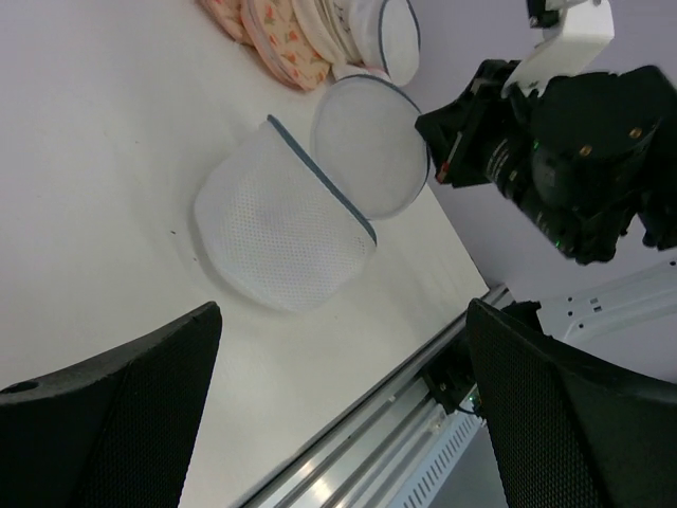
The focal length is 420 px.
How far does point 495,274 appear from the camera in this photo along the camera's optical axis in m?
0.880

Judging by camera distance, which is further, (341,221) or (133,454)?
(341,221)

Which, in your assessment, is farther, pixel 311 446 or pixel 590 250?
pixel 311 446

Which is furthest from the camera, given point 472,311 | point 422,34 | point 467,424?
point 422,34

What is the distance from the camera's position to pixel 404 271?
0.645 m

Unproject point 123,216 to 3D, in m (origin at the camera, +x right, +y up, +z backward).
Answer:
(-0.202, 0.036, -0.376)

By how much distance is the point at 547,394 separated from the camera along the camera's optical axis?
0.288ft

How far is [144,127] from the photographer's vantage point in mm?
435

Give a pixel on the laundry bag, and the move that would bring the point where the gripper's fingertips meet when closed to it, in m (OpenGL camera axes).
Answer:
(280, 234), offset (-0.056, 0.038, -0.225)

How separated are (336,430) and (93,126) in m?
0.388

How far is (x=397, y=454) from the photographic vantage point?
464 millimetres

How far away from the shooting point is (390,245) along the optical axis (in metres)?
0.651

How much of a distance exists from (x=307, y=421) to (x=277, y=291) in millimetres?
136

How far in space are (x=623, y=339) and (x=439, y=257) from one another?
0.374 meters

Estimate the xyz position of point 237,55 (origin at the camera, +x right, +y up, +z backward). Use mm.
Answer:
(-157, 293, -603)

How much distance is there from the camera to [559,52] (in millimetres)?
266

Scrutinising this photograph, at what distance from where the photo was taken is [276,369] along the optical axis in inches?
16.25

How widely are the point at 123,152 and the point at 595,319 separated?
537 mm
